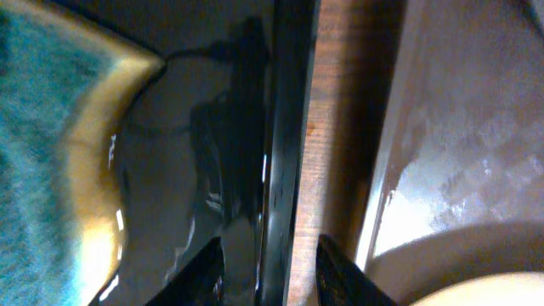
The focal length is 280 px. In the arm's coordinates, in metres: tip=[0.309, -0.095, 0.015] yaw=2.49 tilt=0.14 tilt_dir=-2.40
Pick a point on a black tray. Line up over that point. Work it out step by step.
Black tray: at (212, 127)
Spot straight below the gripper: (269, 216)
Gap right in the image ≈ -0.021 m
Gap up in the image ≈ 0.039 m
Image right, in the arm's axes = (cos(yaw), sin(yaw)) = (cos(2.49), sin(2.49)) = (-0.795, 0.606)
Image up, in the arm's axes = (-sin(yaw), cos(yaw)) = (-0.606, -0.795)
Move = gap right × image right + gap up × image up = -0.021 × (-0.795, 0.606) + 0.039 × (-0.606, -0.795) = (-0.007, -0.044) m
Goal = tip + move = (0.309, -0.095) + (-0.007, -0.044) = (0.302, -0.139) m
Distance to move = √((-0.007)² + (-0.044)²) = 0.045 m
Lined up before moving (within 0.02 m)? 0.045 ≥ 0.02, so no
